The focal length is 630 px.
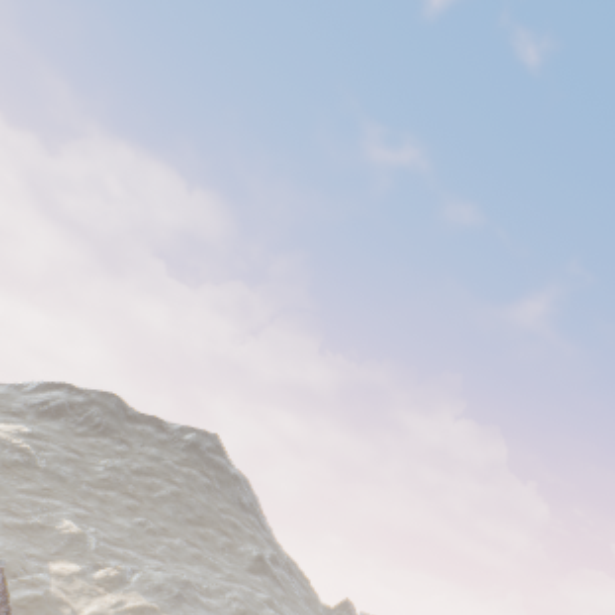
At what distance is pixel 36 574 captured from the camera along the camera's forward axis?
67.3m

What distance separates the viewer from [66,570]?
2821 inches

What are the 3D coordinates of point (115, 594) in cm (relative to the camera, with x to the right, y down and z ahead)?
(-2071, 3233, 7037)

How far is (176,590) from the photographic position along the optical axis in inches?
2985

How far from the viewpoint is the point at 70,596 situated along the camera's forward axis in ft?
216

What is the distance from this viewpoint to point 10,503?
83.8m

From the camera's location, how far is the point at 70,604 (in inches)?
2503

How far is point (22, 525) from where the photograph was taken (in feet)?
258

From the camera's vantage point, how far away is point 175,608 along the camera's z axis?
72518 mm

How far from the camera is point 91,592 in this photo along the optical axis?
68861 mm
